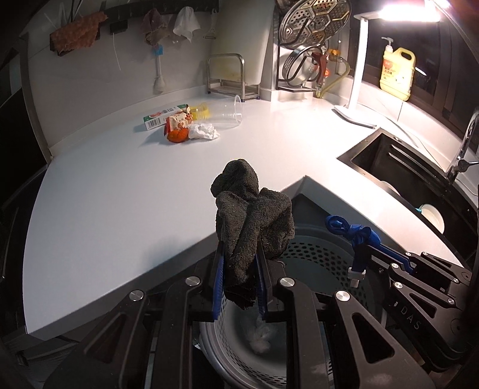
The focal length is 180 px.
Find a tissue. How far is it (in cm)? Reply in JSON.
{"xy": [205, 130], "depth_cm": 34.0}
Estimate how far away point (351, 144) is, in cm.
35.1
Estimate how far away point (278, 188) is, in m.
0.240
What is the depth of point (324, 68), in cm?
43.2
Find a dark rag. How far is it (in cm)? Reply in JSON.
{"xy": [250, 215], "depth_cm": 12.1}
